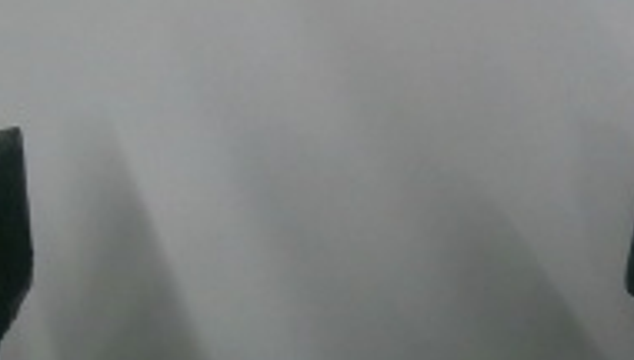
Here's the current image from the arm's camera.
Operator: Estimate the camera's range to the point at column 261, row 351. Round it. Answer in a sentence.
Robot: By my estimate, the point at column 261, row 351 is 11cm from the camera.
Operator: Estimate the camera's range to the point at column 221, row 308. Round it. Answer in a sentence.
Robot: By my estimate, the point at column 221, row 308 is 12cm from the camera.
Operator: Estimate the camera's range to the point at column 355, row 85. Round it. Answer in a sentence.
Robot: By my estimate, the point at column 355, row 85 is 13cm from the camera.
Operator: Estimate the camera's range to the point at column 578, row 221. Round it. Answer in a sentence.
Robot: By my estimate, the point at column 578, row 221 is 12cm from the camera.
